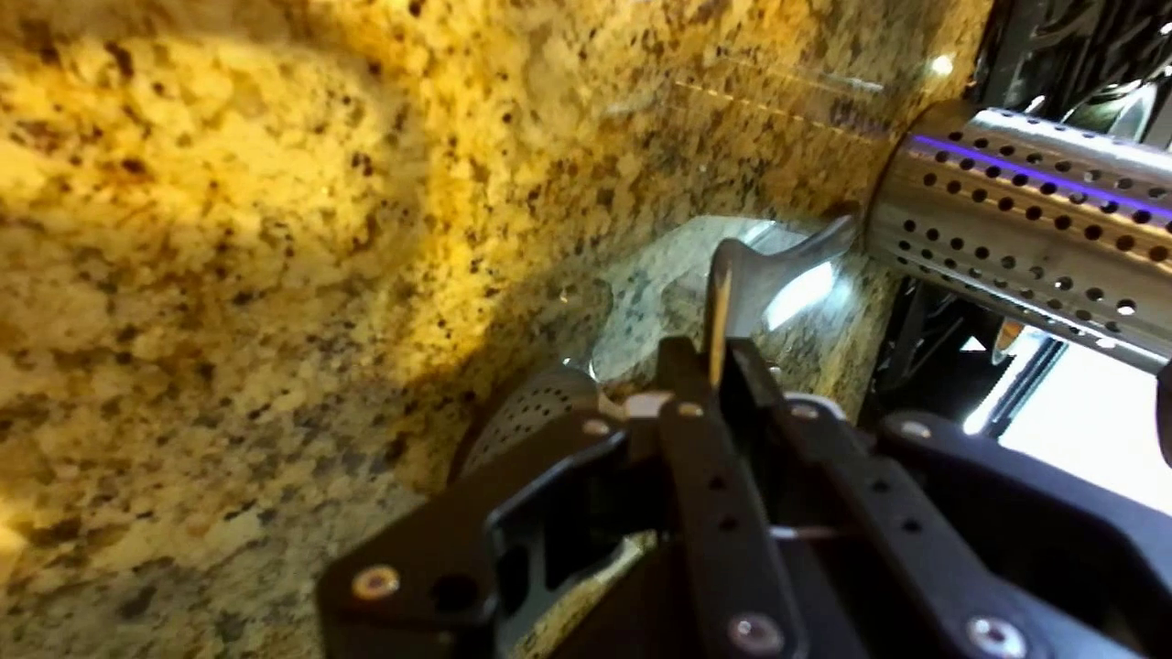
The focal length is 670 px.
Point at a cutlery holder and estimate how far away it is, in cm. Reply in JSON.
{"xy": [1017, 214], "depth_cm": 38.6}
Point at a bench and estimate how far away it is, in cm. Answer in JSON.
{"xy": [230, 230], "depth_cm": 16.0}
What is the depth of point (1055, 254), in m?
0.376
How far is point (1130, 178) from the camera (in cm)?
36.2
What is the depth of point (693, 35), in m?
0.245
